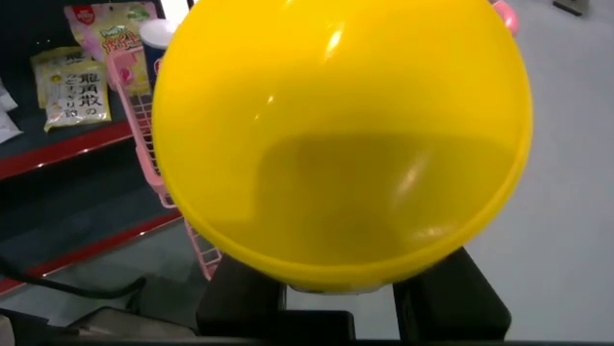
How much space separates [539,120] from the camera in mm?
1729

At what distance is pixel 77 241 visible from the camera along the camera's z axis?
3.256 feet

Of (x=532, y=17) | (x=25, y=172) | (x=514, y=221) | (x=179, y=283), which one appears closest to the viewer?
(x=25, y=172)

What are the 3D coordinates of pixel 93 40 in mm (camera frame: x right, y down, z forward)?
(-454, -282, 676)

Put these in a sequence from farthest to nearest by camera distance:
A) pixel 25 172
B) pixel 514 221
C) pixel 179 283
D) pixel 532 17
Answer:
1. pixel 532 17
2. pixel 514 221
3. pixel 179 283
4. pixel 25 172

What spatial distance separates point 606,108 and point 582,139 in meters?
0.385

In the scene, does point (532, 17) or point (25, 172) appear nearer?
point (25, 172)

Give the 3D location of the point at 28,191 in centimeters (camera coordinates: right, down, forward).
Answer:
(-89.9, 5.9, 102.8)

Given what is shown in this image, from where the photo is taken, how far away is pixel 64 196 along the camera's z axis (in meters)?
1.038

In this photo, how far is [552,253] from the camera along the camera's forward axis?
1.338 meters

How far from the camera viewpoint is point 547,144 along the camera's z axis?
5.415 feet

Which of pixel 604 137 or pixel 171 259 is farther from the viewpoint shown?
pixel 604 137

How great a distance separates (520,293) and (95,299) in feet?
4.980

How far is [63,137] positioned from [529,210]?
172.4 centimetres

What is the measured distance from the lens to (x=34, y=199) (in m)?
1.021

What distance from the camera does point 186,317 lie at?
1039 millimetres

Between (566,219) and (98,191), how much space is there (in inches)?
75.11

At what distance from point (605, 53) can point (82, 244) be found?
318.0 cm

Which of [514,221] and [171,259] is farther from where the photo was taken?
[514,221]

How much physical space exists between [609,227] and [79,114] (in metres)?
2.052

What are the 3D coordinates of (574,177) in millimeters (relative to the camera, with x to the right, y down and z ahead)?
(1313, 23, 1566)

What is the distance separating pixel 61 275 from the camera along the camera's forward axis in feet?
3.359

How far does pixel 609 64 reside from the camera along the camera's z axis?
2132 mm
